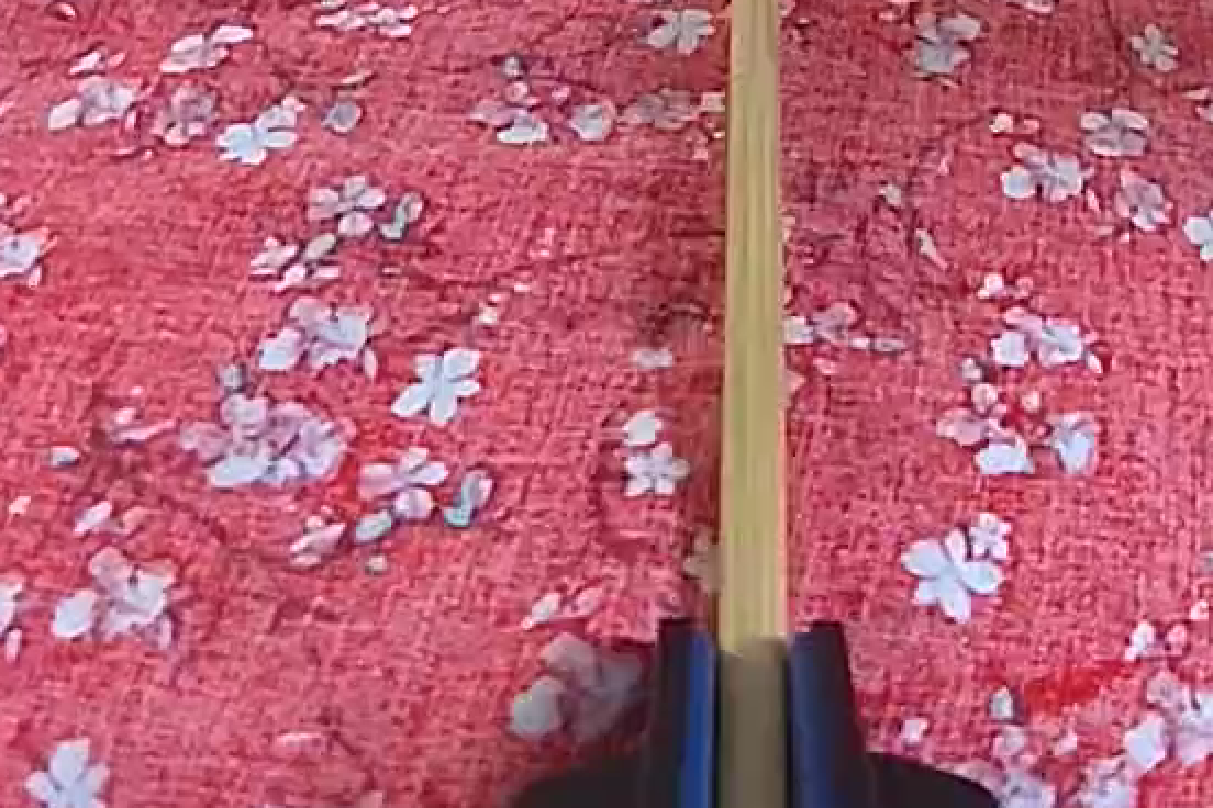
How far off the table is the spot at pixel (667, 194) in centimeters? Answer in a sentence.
It's 0.0 centimeters up.
